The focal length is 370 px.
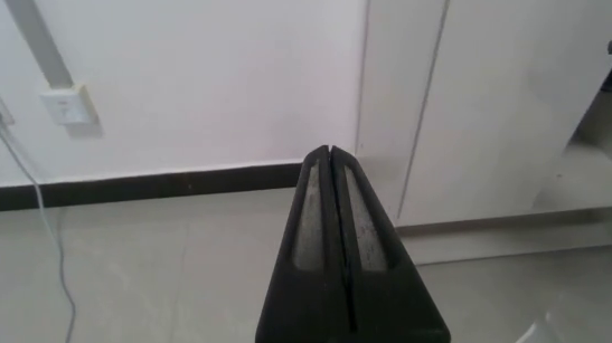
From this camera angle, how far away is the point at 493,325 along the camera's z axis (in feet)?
1.91

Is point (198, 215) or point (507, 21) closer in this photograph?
point (507, 21)

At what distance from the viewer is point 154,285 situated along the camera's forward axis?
1.986ft

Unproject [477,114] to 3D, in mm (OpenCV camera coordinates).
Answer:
(203, -68, 437)

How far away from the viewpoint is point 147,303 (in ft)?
1.92

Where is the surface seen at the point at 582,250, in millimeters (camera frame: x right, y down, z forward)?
(522, 150, 690)

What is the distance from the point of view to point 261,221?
69.8 centimetres

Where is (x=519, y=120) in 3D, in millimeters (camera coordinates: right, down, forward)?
(265, -64, 456)

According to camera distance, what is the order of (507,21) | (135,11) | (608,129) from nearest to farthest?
1. (507,21)
2. (135,11)
3. (608,129)

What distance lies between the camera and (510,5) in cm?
35.4

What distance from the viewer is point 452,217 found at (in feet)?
1.86

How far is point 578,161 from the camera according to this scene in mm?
674

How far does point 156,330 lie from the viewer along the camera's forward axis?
1.826ft

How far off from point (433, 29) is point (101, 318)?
2.042 feet

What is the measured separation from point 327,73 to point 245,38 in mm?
147

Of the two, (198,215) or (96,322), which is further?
(198,215)

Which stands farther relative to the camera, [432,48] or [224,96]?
[224,96]

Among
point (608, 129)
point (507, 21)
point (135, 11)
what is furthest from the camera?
point (608, 129)

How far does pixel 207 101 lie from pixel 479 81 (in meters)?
0.42

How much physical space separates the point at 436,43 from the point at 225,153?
0.44 metres

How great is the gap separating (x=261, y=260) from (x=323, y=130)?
26.6cm

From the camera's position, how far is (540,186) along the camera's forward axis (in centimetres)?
55.3

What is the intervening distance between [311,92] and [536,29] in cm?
34.7
